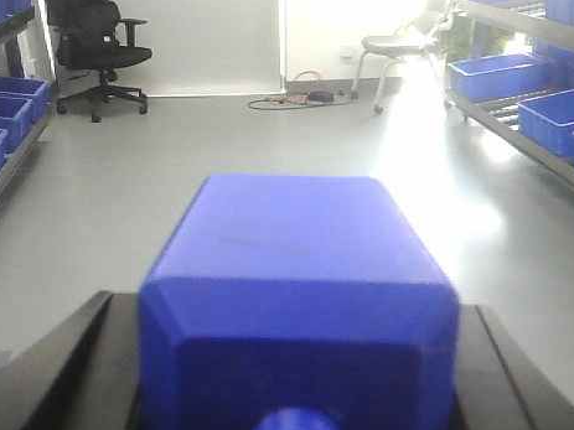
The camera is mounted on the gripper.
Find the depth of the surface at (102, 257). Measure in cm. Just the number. 228.3
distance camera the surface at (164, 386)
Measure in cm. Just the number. 7.6
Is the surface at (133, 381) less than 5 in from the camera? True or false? true
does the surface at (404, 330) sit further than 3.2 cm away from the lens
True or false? true
